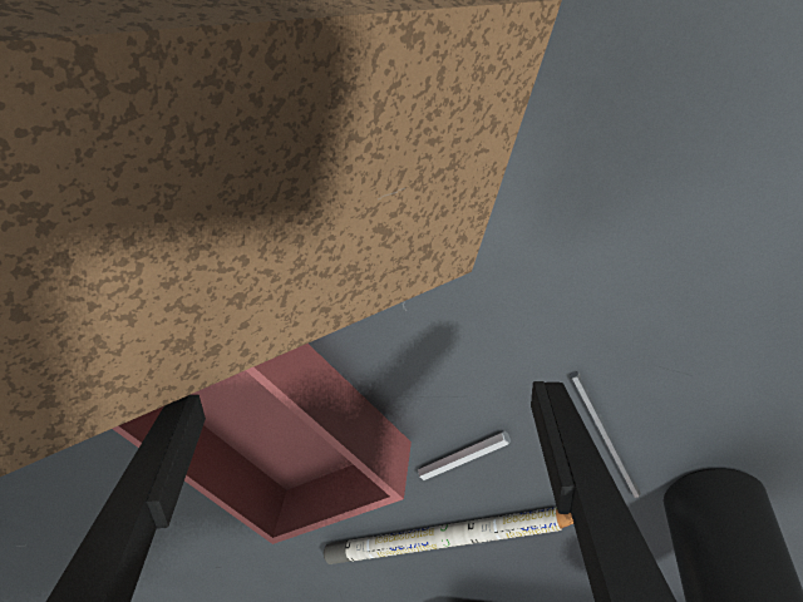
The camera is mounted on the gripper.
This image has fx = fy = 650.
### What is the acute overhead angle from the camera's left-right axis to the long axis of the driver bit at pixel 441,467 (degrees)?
41

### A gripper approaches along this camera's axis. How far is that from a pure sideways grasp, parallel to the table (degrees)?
50

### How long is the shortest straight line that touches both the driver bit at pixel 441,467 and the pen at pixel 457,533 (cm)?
2.9

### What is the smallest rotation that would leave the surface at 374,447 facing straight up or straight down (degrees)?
90

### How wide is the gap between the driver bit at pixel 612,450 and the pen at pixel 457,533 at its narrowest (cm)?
1.4

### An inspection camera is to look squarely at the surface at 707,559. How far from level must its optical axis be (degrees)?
0

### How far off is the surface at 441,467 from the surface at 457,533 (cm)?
3.7

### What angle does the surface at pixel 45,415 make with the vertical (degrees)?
42

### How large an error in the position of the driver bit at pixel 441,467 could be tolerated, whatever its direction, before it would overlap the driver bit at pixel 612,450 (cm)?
2.7

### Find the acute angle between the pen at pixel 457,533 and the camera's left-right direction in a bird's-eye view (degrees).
25

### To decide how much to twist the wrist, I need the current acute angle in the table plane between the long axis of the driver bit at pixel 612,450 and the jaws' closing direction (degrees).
64

